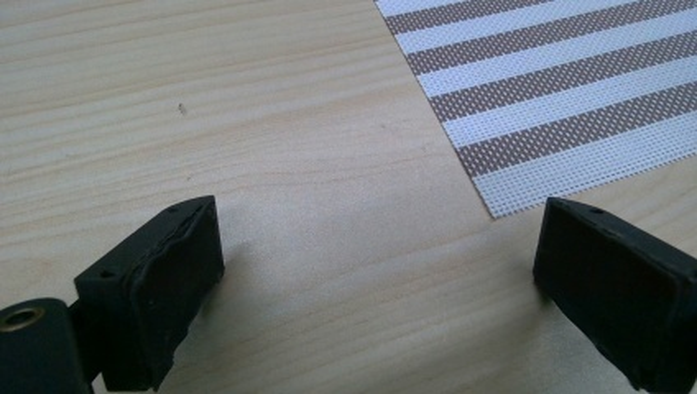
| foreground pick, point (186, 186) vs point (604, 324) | point (604, 324) |
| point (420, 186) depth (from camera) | 11.1cm |
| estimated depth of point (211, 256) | 8.3cm |
